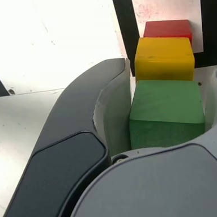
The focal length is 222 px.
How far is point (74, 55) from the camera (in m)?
0.247
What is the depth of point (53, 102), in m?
0.289
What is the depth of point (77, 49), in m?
0.242
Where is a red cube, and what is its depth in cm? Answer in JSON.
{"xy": [167, 29], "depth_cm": 19.5}
